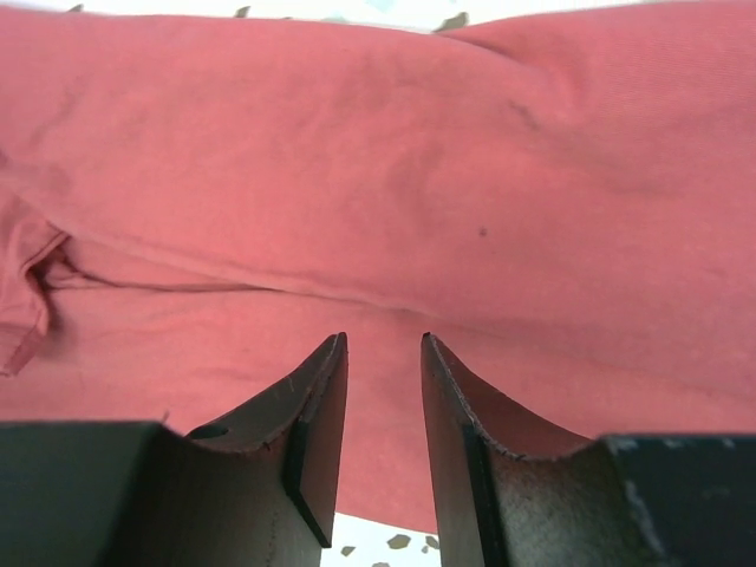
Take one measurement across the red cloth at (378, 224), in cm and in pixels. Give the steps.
True size ≈ 23.5 cm
Edges: (378, 30), (378, 520)
Apparent size = 520 − 30 = 490 px
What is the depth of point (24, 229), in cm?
26.7
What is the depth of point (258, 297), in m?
0.233
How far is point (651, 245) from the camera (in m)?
0.179
